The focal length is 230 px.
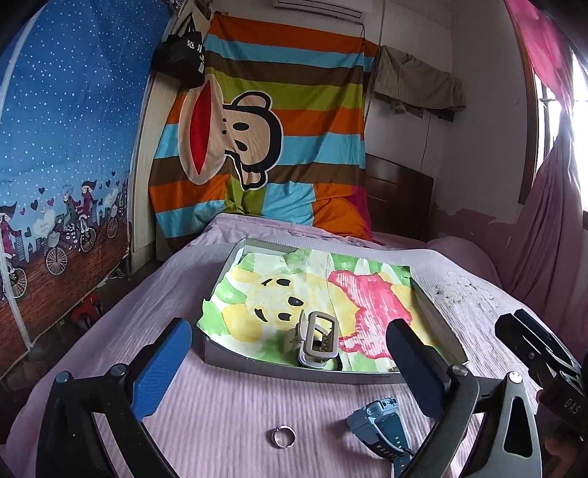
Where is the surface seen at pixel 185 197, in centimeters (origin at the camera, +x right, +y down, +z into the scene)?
(-56.8, -22.2, 112.4)

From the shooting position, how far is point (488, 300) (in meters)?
0.386

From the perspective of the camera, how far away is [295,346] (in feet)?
0.752

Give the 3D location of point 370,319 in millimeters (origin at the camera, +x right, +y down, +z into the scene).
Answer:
(116, 121, 327)

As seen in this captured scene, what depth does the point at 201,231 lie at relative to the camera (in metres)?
1.150

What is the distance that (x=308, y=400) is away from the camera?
181 millimetres

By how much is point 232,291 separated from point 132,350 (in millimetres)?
153

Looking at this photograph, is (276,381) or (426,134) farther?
(426,134)

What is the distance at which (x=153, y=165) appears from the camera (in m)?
1.082

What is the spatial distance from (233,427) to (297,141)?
1.461 meters

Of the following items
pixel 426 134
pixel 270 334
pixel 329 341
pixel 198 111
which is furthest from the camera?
pixel 426 134

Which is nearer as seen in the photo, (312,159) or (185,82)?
(185,82)

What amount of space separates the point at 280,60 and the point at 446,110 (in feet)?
4.388

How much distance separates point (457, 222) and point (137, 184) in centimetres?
196.6

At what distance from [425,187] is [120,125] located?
194.6 cm

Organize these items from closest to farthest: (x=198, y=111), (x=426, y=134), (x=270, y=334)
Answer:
(x=270, y=334)
(x=198, y=111)
(x=426, y=134)

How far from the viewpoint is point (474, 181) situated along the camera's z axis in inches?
46.66

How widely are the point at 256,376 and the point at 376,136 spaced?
5.724 ft

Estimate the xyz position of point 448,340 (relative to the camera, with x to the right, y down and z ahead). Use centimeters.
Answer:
(24.5, 15.5, 28.3)

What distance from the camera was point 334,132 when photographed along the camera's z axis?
4.515ft

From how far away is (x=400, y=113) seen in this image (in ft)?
4.688

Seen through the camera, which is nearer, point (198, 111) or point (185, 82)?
point (185, 82)

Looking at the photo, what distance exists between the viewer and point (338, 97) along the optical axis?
1.377m
